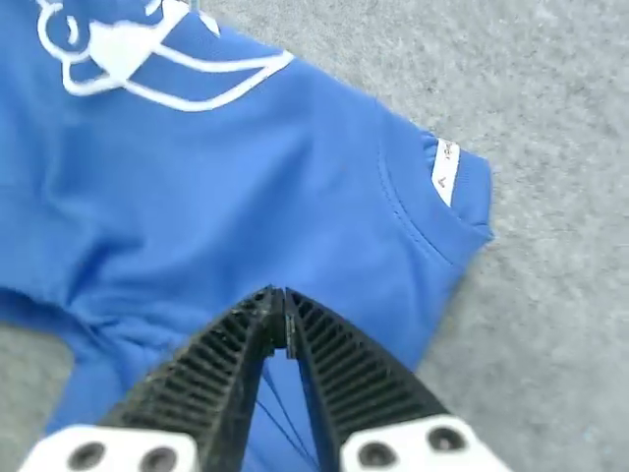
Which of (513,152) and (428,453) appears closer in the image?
(428,453)

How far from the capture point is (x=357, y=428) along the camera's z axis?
0.08 metres

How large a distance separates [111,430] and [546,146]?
259mm

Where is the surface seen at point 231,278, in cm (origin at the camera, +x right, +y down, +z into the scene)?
(-3.4, 2.1, 19.3)

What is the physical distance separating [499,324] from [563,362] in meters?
0.04

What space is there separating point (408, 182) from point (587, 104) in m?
0.14

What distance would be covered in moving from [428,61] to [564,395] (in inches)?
7.44

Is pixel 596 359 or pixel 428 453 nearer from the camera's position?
pixel 428 453

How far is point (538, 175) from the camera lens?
0.25 meters

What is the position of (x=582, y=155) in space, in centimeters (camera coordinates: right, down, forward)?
(15.9, -4.3, 26.0)

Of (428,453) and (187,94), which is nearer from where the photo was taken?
(428,453)

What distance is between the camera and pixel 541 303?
23.3cm

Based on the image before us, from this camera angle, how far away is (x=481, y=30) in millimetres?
262

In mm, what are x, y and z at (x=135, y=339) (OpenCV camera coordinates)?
(-70, 44, 182)

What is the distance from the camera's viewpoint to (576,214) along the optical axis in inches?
9.85

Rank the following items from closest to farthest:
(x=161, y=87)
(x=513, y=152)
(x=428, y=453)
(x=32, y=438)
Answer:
(x=428, y=453) → (x=32, y=438) → (x=161, y=87) → (x=513, y=152)

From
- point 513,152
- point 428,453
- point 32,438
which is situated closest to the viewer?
point 428,453

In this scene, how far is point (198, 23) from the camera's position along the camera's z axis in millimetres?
215

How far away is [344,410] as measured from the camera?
87 millimetres

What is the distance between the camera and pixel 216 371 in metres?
0.09

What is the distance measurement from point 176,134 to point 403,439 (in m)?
0.17

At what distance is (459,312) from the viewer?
0.22 meters

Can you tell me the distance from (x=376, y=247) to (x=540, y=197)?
0.343 feet
